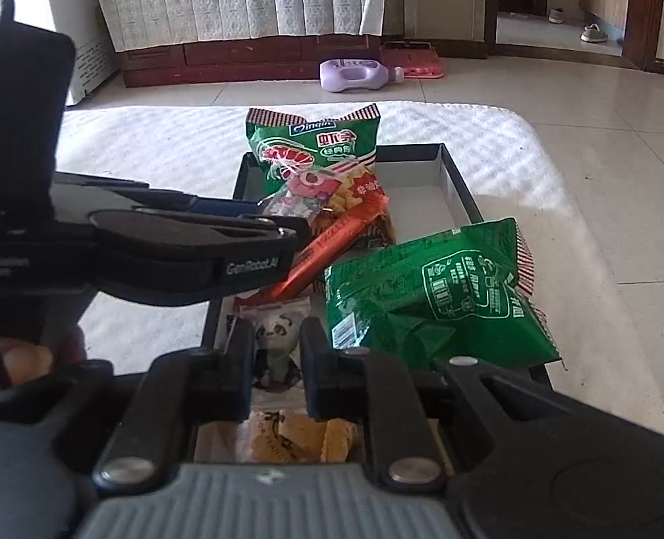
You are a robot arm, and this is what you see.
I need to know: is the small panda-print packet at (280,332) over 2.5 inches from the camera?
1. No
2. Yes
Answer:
2
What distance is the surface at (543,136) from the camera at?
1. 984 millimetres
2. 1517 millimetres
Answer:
2
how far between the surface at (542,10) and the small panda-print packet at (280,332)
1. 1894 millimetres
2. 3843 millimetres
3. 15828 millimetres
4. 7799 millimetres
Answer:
2
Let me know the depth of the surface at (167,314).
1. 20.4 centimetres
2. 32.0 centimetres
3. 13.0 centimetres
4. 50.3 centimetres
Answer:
2
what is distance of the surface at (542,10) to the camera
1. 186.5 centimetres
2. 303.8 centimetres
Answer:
2
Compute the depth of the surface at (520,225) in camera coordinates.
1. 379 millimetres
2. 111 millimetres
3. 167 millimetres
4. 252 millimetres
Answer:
1
